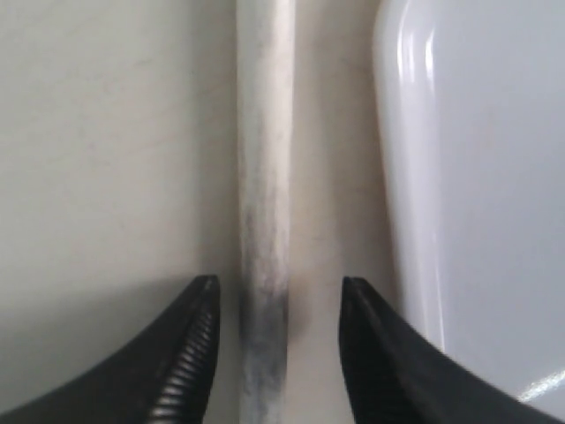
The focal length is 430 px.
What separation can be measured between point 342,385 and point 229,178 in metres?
0.08

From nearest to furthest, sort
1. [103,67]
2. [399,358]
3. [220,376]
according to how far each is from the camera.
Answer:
[399,358] < [103,67] < [220,376]

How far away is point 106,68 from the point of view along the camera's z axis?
108mm

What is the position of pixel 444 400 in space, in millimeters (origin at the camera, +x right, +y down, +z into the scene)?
(24, 31, 65)

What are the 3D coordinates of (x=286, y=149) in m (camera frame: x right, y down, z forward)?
(0.002, -0.012, 0.119)

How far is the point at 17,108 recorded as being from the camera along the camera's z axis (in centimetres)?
10.7

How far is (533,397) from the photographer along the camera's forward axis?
0.509 feet

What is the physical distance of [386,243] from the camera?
13.2 centimetres

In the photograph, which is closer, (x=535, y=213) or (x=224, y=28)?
(x=224, y=28)

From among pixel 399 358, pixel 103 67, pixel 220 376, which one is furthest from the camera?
pixel 220 376

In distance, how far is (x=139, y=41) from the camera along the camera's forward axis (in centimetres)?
10.8

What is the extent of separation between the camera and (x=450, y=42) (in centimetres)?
12.0

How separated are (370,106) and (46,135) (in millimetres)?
85

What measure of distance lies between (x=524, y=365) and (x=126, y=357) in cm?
13.7

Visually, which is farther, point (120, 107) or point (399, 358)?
point (120, 107)

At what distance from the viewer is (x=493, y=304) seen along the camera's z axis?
5.63 inches

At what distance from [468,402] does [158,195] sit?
0.283ft

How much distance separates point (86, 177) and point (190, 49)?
4.3 cm

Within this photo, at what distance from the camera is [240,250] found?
12.5 centimetres

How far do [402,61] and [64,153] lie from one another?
0.09 metres

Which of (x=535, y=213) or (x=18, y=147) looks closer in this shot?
(x=18, y=147)

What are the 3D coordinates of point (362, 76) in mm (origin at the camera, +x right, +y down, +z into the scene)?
(22, -32, 119)

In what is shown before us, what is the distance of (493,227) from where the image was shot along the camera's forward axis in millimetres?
136
